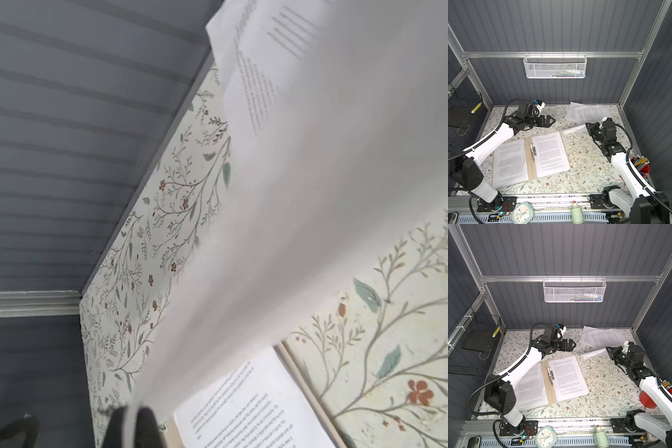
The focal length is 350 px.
> Measure how far the point at (291, 367) and the point at (69, 236) are from each other.
(A) 896 mm
(B) 551 mm
B
> Length of the straight line joining the point at (382, 406) and the point at (29, 355)?
(A) 789 mm
(B) 460 mm
A
> camera to the point at (29, 355) distance pls
(A) 784 mm
(B) 359 mm
A
> How far is the point at (92, 422) away from the point at (92, 190)?
(A) 1294 mm
(B) 486 mm
(C) 793 mm
B
